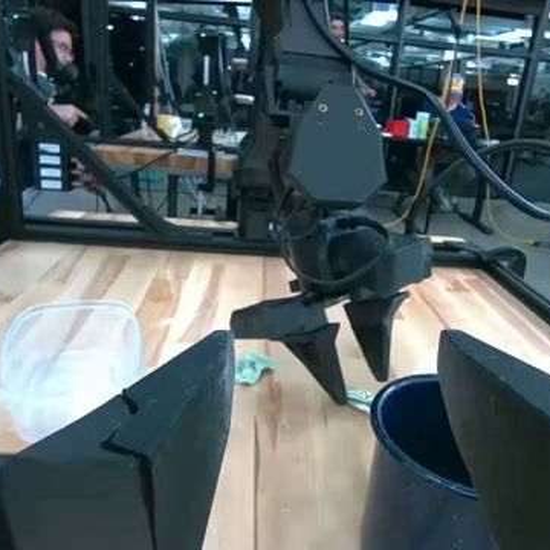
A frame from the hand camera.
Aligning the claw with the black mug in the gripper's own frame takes 35 mm to the right and 91 mm down.
